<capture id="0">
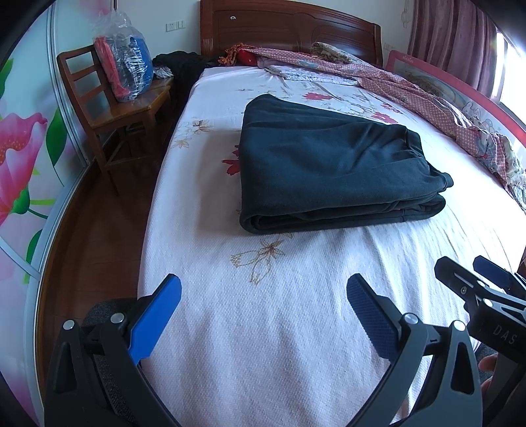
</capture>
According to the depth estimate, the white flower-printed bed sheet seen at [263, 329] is 15.0 centimeters from the camera.
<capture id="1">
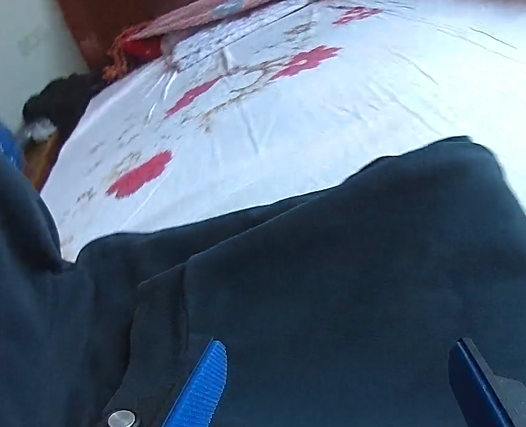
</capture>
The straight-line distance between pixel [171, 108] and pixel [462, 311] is 67.2 centimeters.
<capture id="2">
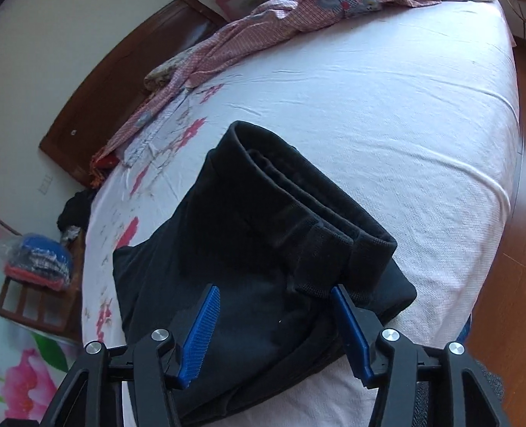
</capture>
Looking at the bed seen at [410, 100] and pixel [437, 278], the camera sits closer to pixel [437, 278].
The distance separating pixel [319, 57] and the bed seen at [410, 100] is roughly 27.4 centimeters.
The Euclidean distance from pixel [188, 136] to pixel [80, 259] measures 98.8 centimeters.
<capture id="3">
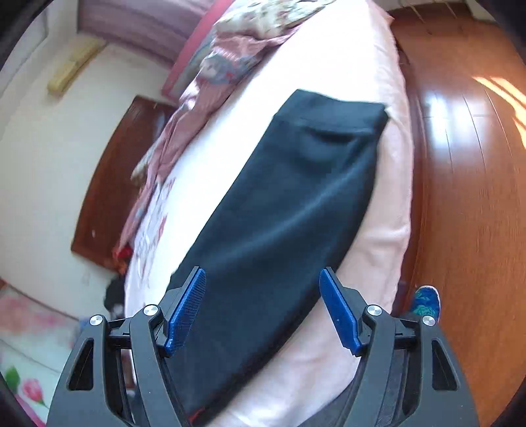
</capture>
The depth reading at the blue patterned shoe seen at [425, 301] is 33.3 centimeters.
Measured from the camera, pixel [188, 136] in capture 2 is 58.3 centimeters away.
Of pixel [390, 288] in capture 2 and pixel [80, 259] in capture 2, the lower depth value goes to pixel [390, 288] in capture 2.
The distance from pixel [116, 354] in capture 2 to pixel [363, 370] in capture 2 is 8.5 centimeters.
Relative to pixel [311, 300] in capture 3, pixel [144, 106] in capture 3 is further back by 157.9 centimeters.
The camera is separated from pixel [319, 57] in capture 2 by 40.5 centimeters.
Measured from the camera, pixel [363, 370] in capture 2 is 5.8 centimeters away.
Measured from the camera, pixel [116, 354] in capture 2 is 6.2 centimeters away.
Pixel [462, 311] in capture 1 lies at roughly 15.1 centimeters from the camera.
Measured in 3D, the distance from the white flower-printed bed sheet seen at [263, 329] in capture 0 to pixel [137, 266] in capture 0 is 78.4 centimeters.
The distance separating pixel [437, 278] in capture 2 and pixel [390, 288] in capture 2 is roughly 4.9 centimeters.
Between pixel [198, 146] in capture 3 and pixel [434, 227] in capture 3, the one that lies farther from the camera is pixel [198, 146] in capture 3.
